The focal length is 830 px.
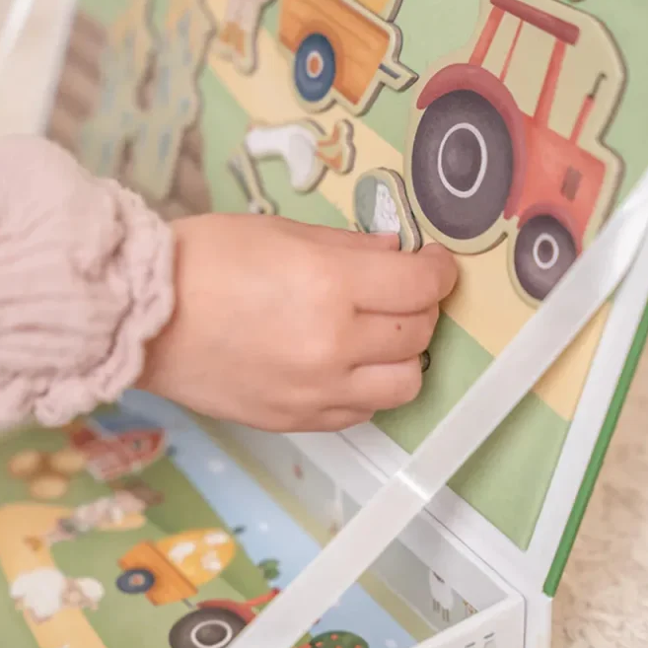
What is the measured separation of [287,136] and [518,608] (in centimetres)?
23

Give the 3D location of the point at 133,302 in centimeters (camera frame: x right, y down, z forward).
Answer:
(-7, -1, 30)

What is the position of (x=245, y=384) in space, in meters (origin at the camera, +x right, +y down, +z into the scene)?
(-0.03, 0.02, 0.34)

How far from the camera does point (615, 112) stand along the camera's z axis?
0.27 meters

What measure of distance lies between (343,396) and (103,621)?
0.51 feet

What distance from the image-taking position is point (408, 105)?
1.09 feet

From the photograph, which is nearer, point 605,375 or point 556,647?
point 605,375

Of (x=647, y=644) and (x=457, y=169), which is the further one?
(x=647, y=644)

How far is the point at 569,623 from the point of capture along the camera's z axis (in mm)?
386

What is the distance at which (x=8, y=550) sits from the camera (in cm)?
41

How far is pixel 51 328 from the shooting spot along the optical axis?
0.93 feet

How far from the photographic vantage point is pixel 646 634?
0.38 meters

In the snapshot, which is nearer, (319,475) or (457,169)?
(457,169)

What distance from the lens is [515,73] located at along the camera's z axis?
29cm

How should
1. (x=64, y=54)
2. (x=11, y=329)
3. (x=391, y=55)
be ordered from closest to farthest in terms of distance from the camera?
(x=11, y=329), (x=391, y=55), (x=64, y=54)

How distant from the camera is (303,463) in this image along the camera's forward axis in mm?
420

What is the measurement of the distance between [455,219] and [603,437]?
0.10m

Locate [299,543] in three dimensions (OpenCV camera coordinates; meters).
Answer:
(-0.01, 0.11, 0.42)

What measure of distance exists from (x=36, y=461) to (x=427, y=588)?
23cm

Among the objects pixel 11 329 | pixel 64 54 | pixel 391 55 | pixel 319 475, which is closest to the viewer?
pixel 11 329

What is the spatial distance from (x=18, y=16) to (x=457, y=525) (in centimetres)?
53

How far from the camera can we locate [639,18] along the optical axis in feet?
0.83

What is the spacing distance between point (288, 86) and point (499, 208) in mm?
141
